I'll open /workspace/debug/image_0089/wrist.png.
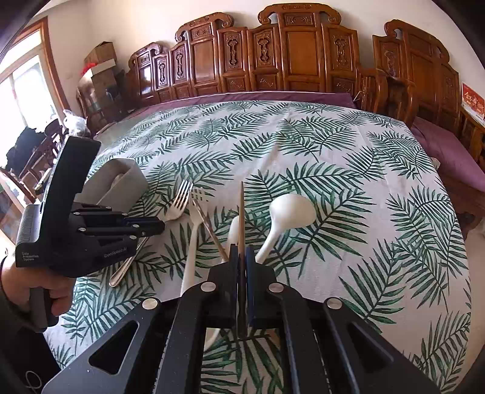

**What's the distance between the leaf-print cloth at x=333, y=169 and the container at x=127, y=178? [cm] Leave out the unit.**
32.3

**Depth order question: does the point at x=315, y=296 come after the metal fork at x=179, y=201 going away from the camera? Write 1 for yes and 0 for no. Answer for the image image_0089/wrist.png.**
0

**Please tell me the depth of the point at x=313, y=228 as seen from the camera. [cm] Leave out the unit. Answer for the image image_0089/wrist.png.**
19.9

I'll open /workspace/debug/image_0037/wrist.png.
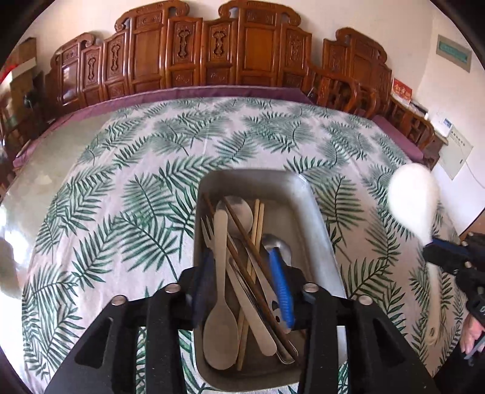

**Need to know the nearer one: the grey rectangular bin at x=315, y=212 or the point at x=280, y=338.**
point at x=280, y=338

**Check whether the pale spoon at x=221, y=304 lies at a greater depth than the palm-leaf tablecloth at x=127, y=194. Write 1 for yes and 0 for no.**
0

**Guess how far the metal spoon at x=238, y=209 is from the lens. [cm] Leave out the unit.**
21.9

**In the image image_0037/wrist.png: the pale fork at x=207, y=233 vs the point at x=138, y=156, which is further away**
point at x=138, y=156

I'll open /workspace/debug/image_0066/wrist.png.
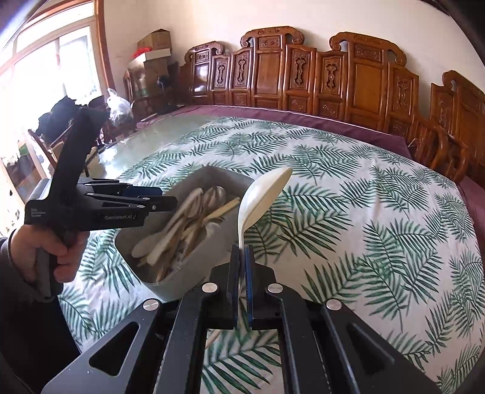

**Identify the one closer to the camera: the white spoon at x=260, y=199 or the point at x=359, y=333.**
point at x=359, y=333

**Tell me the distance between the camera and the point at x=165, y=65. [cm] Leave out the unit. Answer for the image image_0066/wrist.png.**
154.7

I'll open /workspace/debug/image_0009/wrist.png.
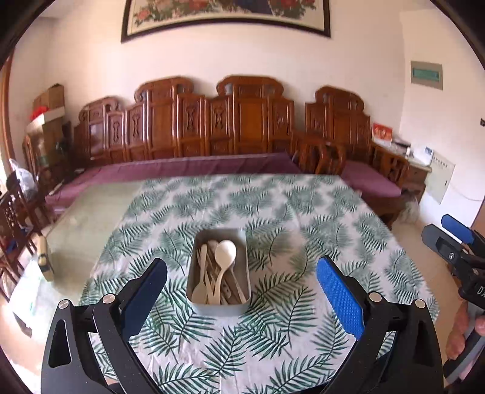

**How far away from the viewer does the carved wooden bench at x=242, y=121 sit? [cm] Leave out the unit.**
134.6

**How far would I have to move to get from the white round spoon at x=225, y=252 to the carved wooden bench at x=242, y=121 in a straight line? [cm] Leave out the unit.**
119.4

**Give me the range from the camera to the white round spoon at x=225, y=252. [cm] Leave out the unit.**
43.0

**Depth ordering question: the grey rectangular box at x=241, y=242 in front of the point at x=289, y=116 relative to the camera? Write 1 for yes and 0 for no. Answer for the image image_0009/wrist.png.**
1

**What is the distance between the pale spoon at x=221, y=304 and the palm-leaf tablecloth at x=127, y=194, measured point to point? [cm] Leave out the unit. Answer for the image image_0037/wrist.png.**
20.6

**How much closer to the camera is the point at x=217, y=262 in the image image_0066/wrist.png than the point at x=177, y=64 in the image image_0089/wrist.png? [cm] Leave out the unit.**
91.6

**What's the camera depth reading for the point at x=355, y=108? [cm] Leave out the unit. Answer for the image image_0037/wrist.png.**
62.5

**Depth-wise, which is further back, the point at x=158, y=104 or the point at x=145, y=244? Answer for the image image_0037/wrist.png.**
point at x=158, y=104

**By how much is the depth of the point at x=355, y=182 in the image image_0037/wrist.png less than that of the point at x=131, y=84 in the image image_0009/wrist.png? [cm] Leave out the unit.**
83.7

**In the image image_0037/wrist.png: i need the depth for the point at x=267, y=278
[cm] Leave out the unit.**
18.0

